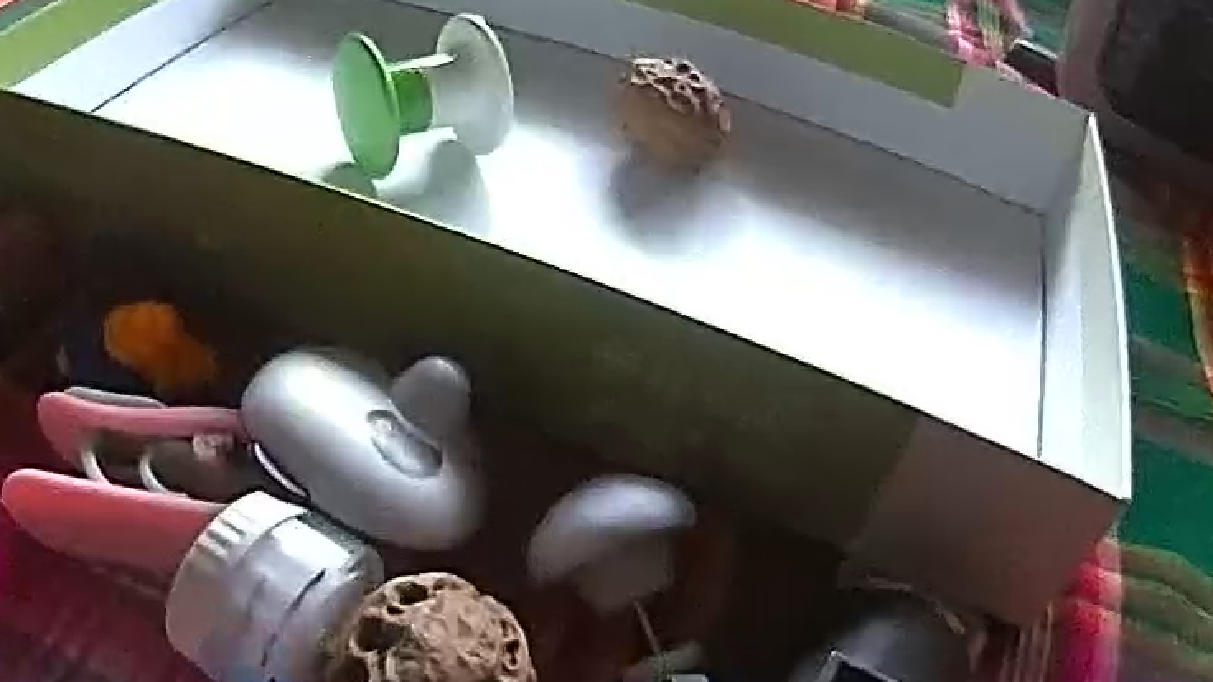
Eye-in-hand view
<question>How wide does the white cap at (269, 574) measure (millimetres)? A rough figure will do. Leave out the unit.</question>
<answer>21</answer>
